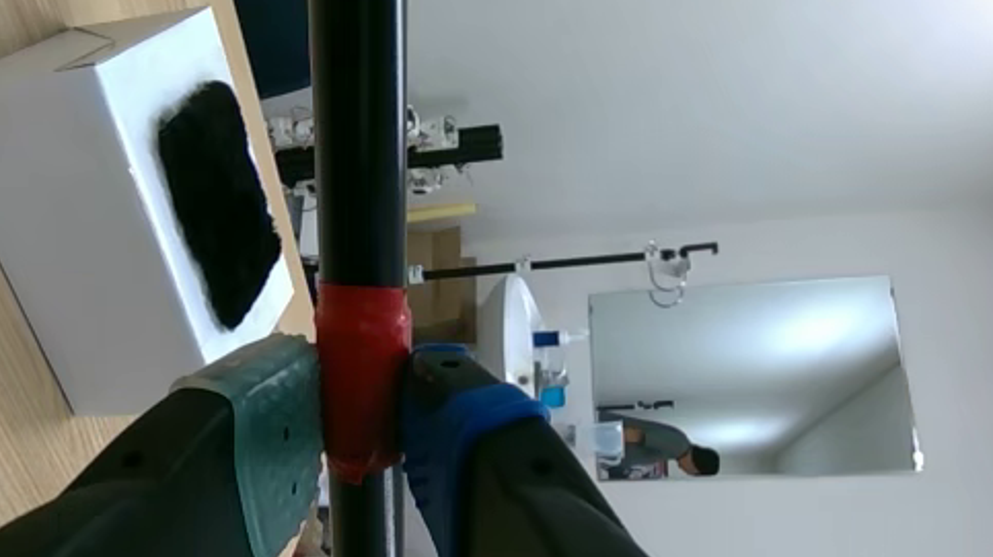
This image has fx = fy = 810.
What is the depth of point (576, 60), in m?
1.980
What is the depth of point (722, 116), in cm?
217.2
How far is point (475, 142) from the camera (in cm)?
183.2
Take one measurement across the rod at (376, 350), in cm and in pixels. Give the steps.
Physical size ~ 1.3 cm
Edge pixels: (319, 351), (410, 350)
Apparent size = sqrt((410 - 319)**2 + (351 - 350)**2) = 91 px
